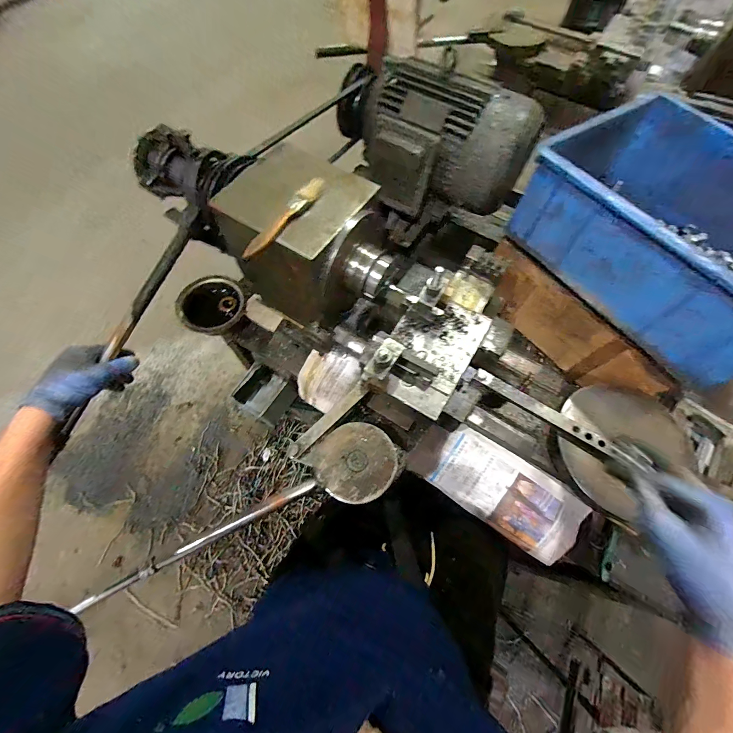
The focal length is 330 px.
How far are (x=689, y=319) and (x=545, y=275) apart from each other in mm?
205

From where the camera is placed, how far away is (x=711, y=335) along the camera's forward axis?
0.414 metres

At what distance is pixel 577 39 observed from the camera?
35.72 inches

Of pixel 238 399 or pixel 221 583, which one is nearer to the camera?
pixel 238 399

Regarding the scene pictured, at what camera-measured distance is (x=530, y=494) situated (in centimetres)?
54.1

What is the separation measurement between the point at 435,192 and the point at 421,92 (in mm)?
162

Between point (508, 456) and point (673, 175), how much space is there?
556 millimetres

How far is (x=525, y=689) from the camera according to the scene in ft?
3.377

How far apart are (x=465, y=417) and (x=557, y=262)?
29.8 centimetres

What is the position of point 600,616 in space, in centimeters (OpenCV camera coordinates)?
(75.1, 80.4, 106.6)

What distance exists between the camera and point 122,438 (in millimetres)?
1292

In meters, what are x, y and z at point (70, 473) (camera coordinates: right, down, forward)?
(-1.070, 0.388, 1.201)

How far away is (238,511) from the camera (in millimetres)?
1193

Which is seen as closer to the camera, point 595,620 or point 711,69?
point 711,69

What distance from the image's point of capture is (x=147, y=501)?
121.7 centimetres

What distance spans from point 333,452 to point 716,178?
2.410 feet

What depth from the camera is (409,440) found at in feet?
1.531

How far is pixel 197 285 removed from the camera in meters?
0.659

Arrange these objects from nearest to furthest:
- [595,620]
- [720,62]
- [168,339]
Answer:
[720,62]
[595,620]
[168,339]

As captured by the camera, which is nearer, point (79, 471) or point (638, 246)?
point (638, 246)

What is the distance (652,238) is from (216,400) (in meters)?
1.439

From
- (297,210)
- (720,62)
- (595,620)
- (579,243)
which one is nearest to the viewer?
(297,210)

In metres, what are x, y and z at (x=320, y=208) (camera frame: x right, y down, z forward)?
(-0.060, -0.208, 0.437)
